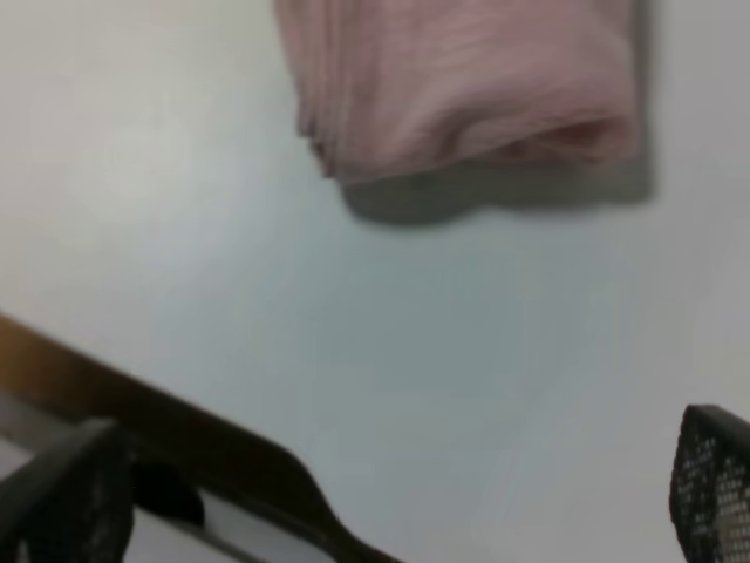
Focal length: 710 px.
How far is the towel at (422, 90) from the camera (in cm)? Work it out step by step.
Real span ~ 16.5 cm
Endpoints: (297, 90), (634, 90)
Apparent span = 634 - 297 = 337 px
Distance = focal length * real span / apparent span = 710 * 16.5 / 337 = 34.8 cm
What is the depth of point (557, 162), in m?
0.382
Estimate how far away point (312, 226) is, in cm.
38.5
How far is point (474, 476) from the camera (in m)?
0.352
